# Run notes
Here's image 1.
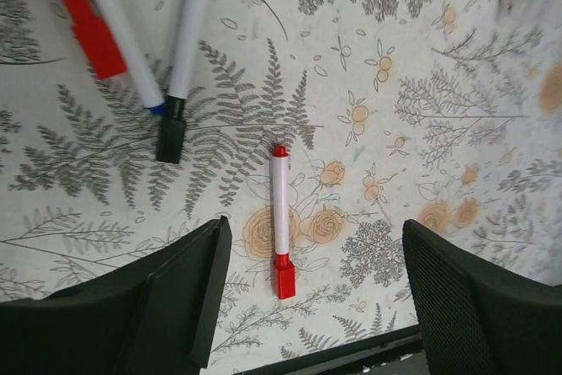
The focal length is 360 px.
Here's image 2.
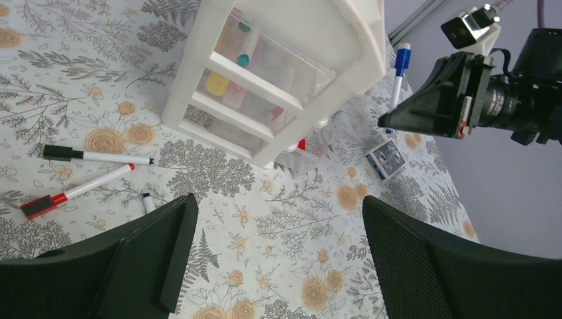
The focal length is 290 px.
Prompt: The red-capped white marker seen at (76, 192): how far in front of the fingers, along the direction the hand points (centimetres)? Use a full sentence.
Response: The approach depth from the fingertips to the red-capped white marker seen at (76, 192) is about 8.0 cm.

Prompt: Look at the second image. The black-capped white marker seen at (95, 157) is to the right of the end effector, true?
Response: No.

